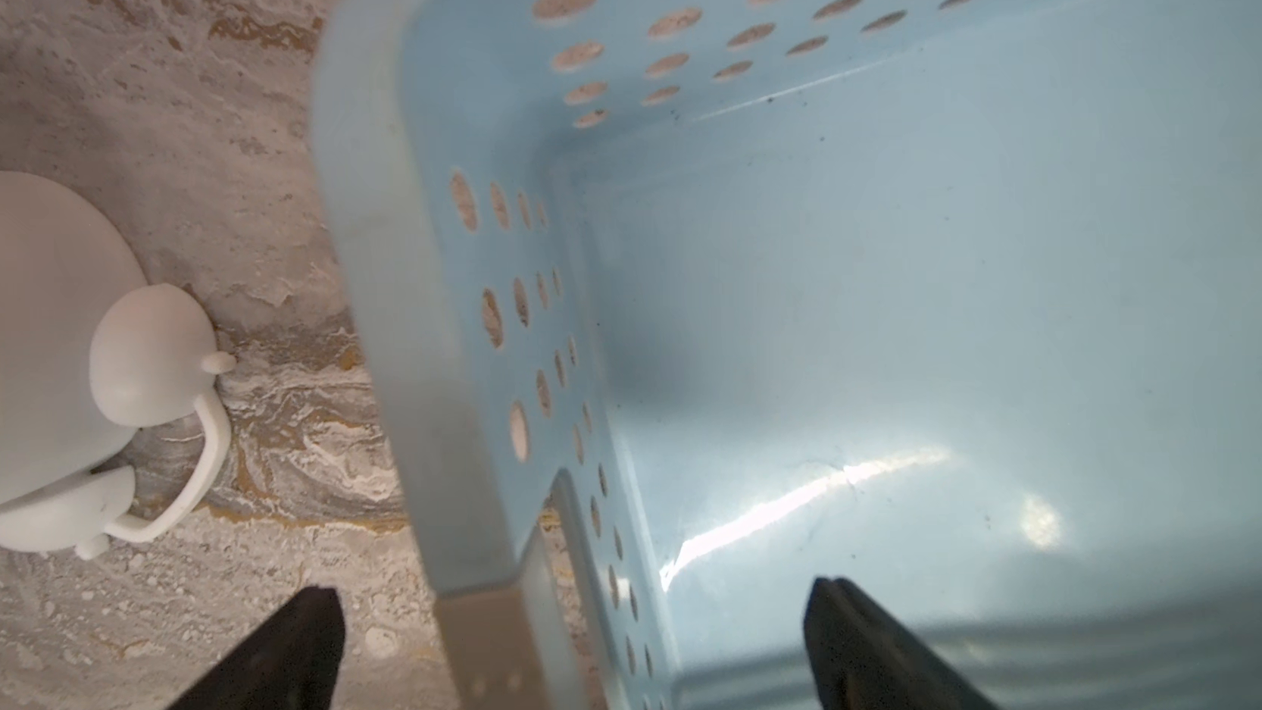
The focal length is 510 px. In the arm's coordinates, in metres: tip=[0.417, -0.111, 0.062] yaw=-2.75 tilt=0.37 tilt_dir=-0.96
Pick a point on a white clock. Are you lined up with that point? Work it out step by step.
White clock: at (29, 352)
Going straight down, the gripper lands at: (589, 485)
Gap right in the picture ~ -0.126 m
Gap up in the picture ~ 0.040 m
Picture right, in the arm's axes = (cos(yaw), sin(yaw)) = (cos(-2.75), sin(-2.75)) = (-0.924, -0.382)
Picture up, in the arm's axes = (-sin(yaw), cos(yaw)) = (0.382, -0.924)
Move = gap right * picture right + gap up * picture up = -0.126 * (-0.924, -0.382) + 0.040 * (0.382, -0.924) = (0.132, 0.011) m
New position = tip + move = (0.417, -0.111) + (0.132, 0.011) = (0.549, -0.100) m
Length of the move = sqrt(0.132**2 + 0.011**2) = 0.132 m
Lined up (within 0.02 m)? 0.132 >= 0.02, so no
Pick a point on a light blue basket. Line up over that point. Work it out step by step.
Light blue basket: at (872, 292)
Going straight down, the gripper lands at: (589, 485)
Gap right in the picture ~ 0.071 m
Gap up in the picture ~ 0.051 m
Picture right, in the arm's axes = (cos(yaw), sin(yaw)) = (cos(-2.75), sin(-2.75)) = (-0.924, -0.382)
Picture up, in the arm's axes = (-sin(yaw), cos(yaw)) = (0.382, -0.924)
Move = gap right * picture right + gap up * picture up = 0.071 * (-0.924, -0.382) + 0.051 * (0.382, -0.924) = (-0.046, -0.074) m
New position = tip + move = (0.417, -0.111) + (-0.046, -0.074) = (0.371, -0.185) m
Length of the move = sqrt((-0.046)**2 + (-0.074)**2) = 0.087 m
Already lined up (within 0.02 m)? 0.087 >= 0.02, so no
